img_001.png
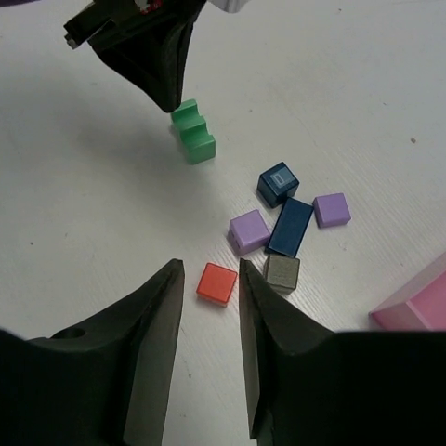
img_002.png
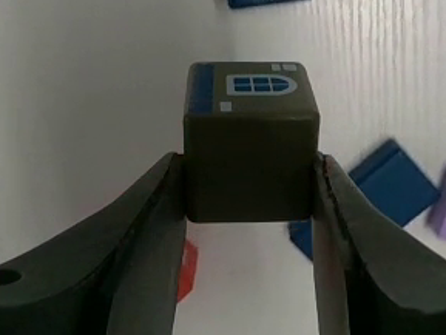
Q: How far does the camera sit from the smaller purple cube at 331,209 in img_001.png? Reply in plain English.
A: In camera coordinates, the smaller purple cube at 331,209 in img_001.png has a depth of 14.4 inches.
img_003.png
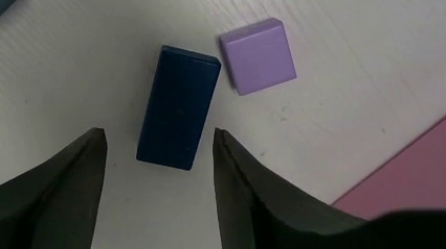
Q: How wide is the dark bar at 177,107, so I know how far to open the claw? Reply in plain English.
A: To fit around the dark bar at 177,107, the fingers should spread 1.2 inches.
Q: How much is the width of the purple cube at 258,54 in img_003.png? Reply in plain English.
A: The purple cube at 258,54 in img_003.png is approximately 1.2 inches in width.
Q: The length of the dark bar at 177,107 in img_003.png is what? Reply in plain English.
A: The actual length of the dark bar at 177,107 in img_003.png is close to 2.4 inches.
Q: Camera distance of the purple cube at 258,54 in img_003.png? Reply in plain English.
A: The distance between the camera and the purple cube at 258,54 in img_003.png comes out to 7.7 inches.
